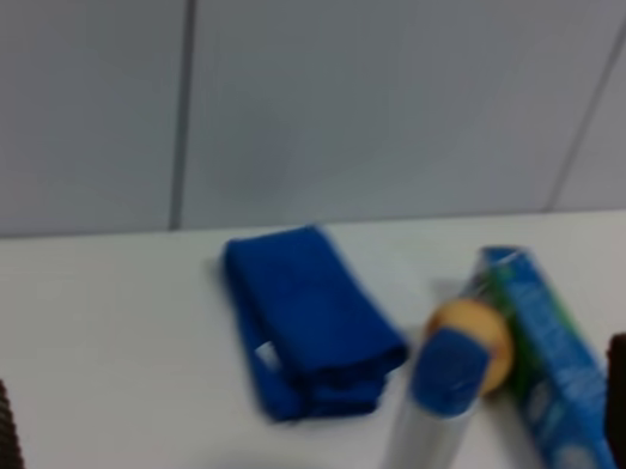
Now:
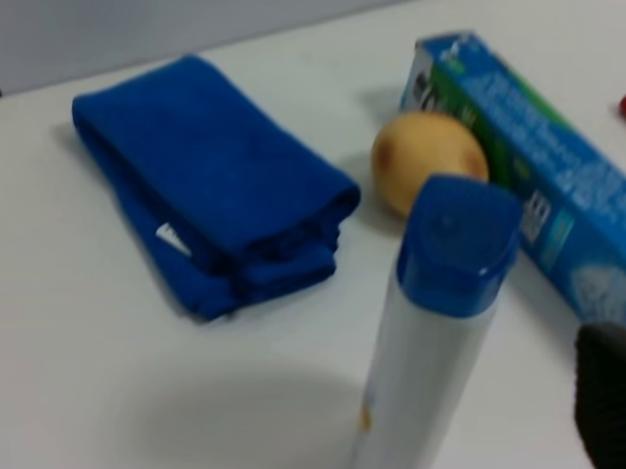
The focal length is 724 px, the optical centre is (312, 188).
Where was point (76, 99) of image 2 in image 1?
[229, 242]
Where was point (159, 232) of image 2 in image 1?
[260, 349]
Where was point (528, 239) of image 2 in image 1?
[534, 419]
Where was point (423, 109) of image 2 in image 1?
[474, 302]
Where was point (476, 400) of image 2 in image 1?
out of view
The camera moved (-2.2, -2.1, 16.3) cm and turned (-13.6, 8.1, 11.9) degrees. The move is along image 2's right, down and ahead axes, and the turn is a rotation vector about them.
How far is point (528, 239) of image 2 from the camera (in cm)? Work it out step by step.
In image 1: (534, 419)
Lens distortion: small
Without the rotation = (534, 419) rotated by (13.6, -8.1, -11.9) degrees = (442, 200)
Parallax in x = 442 − 528 = -86 px
Pixels from centre = 442 − 312 = 130 px
Depth = (focal length × move right − pixels from centre × move ahead) ÷ parallax = (724 × (-2.2) − 130 × 16.3) ÷ (-86) = (-1592.8 − 2119) ÷ (-86) = -3711.8 ÷ (-86) = 43.2 cm
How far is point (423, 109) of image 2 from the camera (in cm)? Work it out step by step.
In image 1: (474, 302)
Lens distortion: small
Without the rotation = (474, 302) rotated by (13.6, -8.1, -11.9) degrees = (371, 105)
Parallax in x = 371 − 423 = -52 px
Pixels from centre = 371 − 312 = 59 px
Depth = (focal length × move right − pixels from centre × move ahead) ÷ parallax = (724 × (-2.2) − 59 × 16.3) ÷ (-52) = (-1592.8 − 961.7) ÷ (-52) = -2554.5 ÷ (-52) = 49.1 cm
